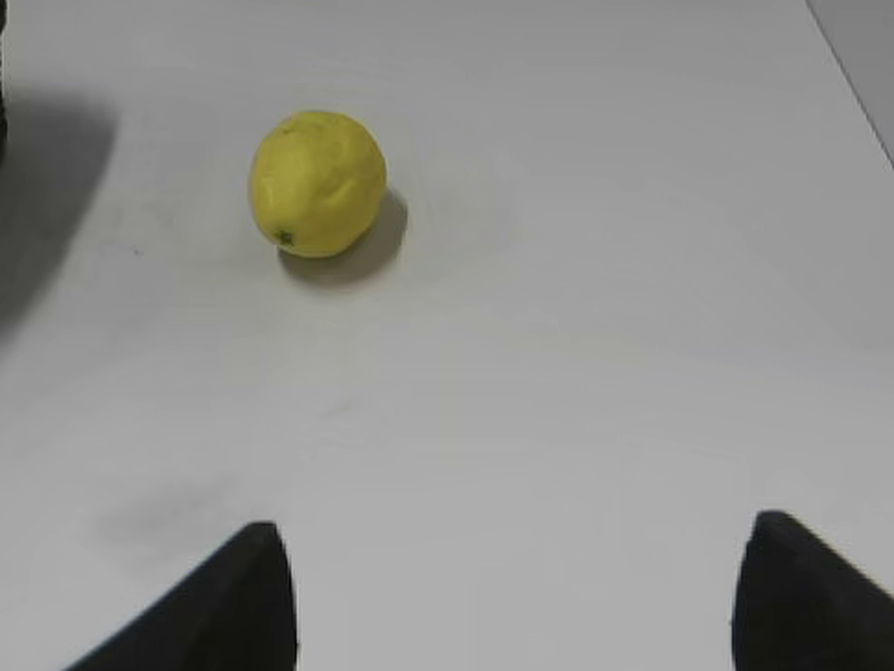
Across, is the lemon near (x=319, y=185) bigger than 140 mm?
No
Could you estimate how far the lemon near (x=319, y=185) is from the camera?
Depth: 0.391 m.
